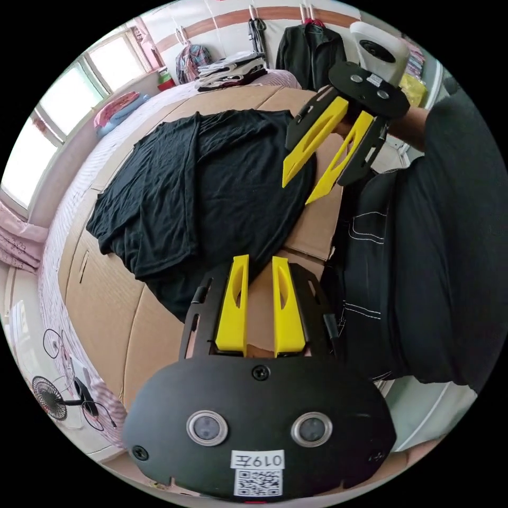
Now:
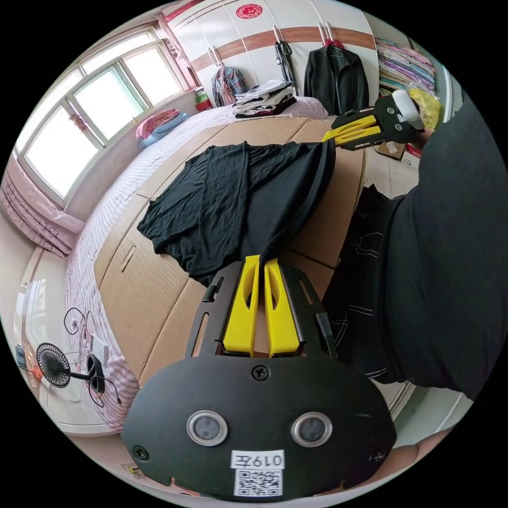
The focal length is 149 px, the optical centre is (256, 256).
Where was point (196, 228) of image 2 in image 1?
[138, 217]
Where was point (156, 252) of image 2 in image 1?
[103, 252]
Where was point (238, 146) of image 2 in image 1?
[189, 117]
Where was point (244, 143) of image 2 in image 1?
[196, 113]
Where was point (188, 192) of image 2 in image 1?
[133, 176]
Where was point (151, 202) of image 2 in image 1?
[98, 196]
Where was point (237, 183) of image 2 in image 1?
[184, 156]
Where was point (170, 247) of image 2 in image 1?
[114, 244]
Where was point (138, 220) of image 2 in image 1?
[89, 218]
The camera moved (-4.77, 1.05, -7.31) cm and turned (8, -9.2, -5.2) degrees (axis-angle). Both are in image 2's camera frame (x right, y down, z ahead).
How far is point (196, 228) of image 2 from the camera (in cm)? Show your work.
In image 1: (138, 217)
Lens distortion: too large to triangulate
Depth by eye ≈ 39.3 cm
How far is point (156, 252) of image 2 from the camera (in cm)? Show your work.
In image 1: (103, 252)
Lens distortion: too large to triangulate
Depth by eye ≈ 40.7 cm
